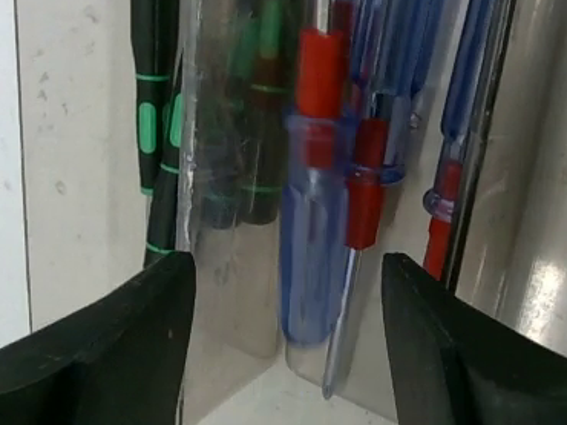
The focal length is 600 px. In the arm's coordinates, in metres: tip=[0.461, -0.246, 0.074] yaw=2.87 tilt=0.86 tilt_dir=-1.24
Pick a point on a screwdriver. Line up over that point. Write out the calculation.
Screwdriver: pixel (437, 201)
Going straight down, the gripper lands at: (381, 225)
Offset right in the image ≈ 0.020 m
Offset up in the image ≈ 0.011 m
Image right, in the arm's axes = (cos(yaw), sin(yaw)) = (cos(2.87), sin(2.87)) = (-0.963, 0.268)
Image up, in the arm's axes = (-sin(yaw), cos(yaw)) = (-0.268, -0.963)
Move = offset right × image right + offset up × image up = 0.020 × (-0.963, 0.268) + 0.011 × (-0.268, -0.963) = (-0.022, -0.005) m
Goal = tip + move = (0.461, -0.246) + (-0.022, -0.005) = (0.439, -0.251) m
Length of the move = √((-0.022)² + (-0.005)²) = 0.023 m
Lined up to begin with (within 0.02 m)? 0.023 ≥ 0.02, so no
